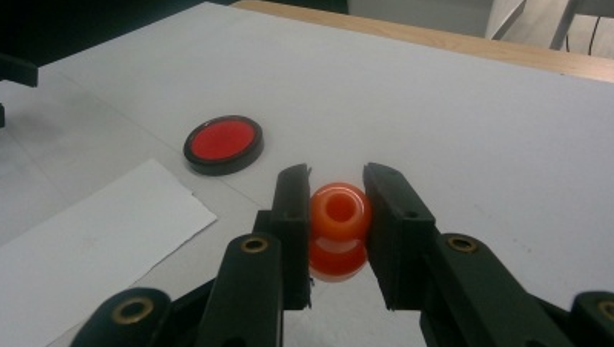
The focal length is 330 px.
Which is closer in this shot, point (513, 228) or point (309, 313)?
point (309, 313)

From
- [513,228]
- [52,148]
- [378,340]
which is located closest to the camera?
[378,340]

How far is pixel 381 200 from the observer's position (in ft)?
0.279

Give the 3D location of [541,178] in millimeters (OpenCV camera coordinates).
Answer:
(164, 4, 232)

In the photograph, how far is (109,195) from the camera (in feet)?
0.892

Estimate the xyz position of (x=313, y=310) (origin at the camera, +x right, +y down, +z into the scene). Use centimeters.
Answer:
(0.4, 7.6, 18.4)

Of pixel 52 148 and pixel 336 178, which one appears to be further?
pixel 52 148

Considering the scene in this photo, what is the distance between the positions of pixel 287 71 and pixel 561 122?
0.898ft

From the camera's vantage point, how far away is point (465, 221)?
0.214 m

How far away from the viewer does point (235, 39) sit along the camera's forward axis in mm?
484

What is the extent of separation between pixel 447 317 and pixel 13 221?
32.6cm

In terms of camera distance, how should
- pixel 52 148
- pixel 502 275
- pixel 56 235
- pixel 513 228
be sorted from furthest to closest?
pixel 52 148 → pixel 56 235 → pixel 513 228 → pixel 502 275

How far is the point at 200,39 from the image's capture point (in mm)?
501

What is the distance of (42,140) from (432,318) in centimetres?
41.4

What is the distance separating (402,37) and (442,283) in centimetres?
47.4

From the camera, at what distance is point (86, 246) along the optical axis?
236 millimetres

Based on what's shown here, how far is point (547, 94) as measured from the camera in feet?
0.992

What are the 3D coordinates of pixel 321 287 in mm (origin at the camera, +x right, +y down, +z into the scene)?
(9, 66, 193)

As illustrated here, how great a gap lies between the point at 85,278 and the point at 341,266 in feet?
0.660

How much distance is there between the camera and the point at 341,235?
0.293 ft

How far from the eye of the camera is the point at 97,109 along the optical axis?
0.379 m

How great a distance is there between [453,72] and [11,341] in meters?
0.414
